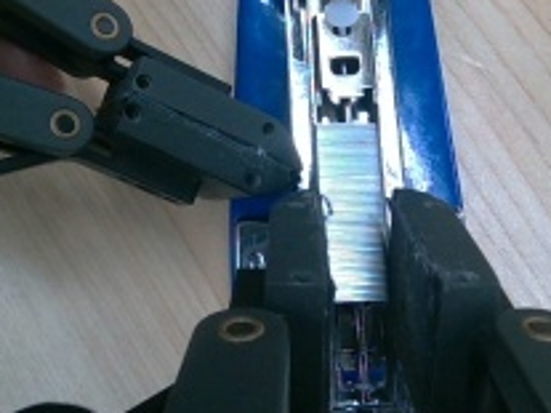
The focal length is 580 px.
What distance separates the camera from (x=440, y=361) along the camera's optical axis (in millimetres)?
72

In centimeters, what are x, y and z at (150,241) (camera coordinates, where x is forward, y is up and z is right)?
(15.3, -0.9, -3.2)

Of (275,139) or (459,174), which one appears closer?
(275,139)

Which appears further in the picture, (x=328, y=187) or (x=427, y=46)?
(x=427, y=46)

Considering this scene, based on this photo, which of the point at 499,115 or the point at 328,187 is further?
the point at 499,115

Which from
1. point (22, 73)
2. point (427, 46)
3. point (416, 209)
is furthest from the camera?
point (427, 46)

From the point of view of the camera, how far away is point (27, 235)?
15.5cm

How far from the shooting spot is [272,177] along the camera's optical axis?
103 millimetres

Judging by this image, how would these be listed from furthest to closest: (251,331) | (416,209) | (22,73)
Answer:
(22,73), (416,209), (251,331)

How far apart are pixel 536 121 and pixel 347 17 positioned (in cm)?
6.4

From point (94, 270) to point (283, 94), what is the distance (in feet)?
0.217

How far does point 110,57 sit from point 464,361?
0.265 feet

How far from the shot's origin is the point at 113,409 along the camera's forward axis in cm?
14.5

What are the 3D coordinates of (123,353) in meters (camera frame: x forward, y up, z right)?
(0.147, -0.037, -0.038)

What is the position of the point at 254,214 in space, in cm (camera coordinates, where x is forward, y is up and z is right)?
(12.4, -0.2, -0.4)

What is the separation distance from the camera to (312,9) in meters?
0.128

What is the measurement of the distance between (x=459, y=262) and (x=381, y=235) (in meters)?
0.022

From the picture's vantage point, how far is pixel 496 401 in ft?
0.222

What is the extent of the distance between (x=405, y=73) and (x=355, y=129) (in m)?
0.051

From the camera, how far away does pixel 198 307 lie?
0.487ft

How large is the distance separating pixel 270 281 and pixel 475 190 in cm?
9.4

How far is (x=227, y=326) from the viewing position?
0.069 meters

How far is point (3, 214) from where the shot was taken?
0.157 meters
